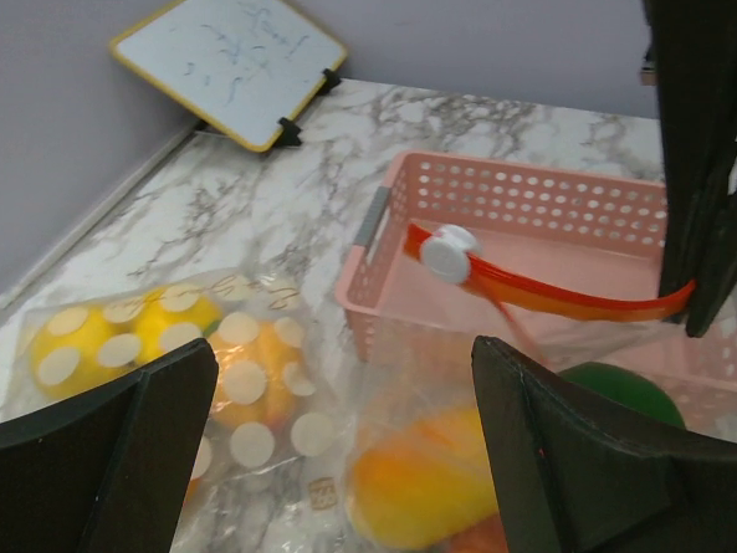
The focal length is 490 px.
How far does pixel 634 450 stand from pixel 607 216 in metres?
0.457

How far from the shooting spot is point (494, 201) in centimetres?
49.7

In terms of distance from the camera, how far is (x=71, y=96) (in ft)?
1.740

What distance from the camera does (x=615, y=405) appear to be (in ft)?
0.300

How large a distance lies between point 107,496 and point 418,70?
2.553 feet

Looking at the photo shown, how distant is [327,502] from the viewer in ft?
1.097

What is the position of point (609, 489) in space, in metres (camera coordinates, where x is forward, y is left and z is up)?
(0.068, -0.034, -0.030)

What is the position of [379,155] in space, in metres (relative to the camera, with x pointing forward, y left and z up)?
(0.624, -0.014, 0.153)

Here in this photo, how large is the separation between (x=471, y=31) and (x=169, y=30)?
0.408 m

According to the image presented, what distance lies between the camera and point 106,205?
22.76 inches

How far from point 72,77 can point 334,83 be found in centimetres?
33.9

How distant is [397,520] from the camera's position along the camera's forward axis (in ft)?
0.849

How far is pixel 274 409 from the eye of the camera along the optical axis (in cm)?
32.7

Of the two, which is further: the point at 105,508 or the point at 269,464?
the point at 269,464

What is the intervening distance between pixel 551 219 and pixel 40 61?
0.538 m

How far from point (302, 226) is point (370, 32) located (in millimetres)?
390

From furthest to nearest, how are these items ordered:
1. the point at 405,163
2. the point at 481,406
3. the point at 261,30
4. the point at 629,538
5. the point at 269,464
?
the point at 261,30 → the point at 405,163 → the point at 269,464 → the point at 481,406 → the point at 629,538

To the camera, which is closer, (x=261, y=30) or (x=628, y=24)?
(x=628, y=24)

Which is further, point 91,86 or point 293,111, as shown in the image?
point 293,111

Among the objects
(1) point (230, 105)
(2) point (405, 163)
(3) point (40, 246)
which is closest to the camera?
(2) point (405, 163)

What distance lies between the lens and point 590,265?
1.570 ft

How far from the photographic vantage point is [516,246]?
0.499 meters

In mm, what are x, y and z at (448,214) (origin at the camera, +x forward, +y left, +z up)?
(519, -84, 66)
